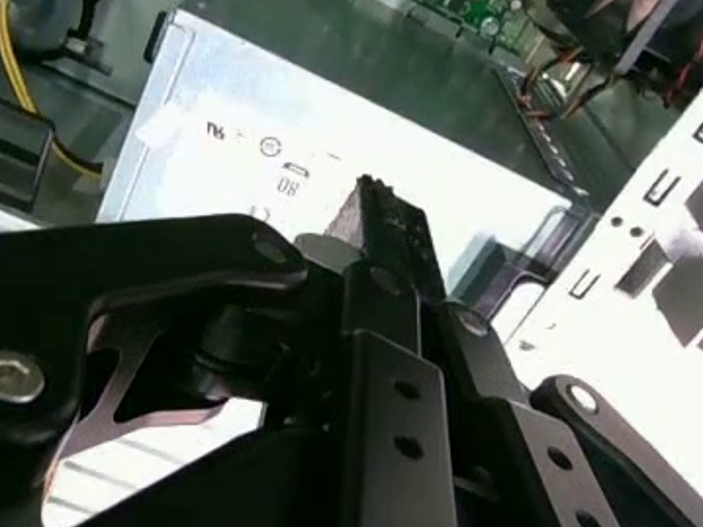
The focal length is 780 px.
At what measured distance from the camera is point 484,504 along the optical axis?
0.093 meters

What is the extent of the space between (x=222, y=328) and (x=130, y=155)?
0.474ft

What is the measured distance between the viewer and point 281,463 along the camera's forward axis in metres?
0.084

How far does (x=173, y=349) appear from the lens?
11.1cm

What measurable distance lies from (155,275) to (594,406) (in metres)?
0.070

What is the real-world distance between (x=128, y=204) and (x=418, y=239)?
0.128m

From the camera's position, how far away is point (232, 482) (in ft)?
0.258

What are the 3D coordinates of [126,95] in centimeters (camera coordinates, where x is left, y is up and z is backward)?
(11.3, 8.4, -38.5)

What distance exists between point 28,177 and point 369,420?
19.6 centimetres

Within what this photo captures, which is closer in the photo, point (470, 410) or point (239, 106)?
point (470, 410)

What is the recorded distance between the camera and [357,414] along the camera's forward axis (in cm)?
8.6

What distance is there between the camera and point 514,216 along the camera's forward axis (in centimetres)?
24.9

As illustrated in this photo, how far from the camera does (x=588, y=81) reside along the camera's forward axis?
0.315m

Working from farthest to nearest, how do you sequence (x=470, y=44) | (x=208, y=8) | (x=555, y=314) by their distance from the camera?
1. (x=470, y=44)
2. (x=555, y=314)
3. (x=208, y=8)

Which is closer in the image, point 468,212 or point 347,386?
point 347,386

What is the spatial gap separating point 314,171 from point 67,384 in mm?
171

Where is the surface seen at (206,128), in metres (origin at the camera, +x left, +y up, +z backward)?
(0.044, 0.041, -0.234)

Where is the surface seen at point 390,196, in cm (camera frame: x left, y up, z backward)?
(-0.8, 1.4, -16.3)

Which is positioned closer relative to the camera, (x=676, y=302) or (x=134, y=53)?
(x=134, y=53)

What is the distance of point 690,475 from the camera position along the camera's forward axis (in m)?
0.528

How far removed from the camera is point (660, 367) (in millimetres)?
481

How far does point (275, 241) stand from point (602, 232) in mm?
147

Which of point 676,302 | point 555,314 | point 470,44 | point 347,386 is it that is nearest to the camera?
point 347,386
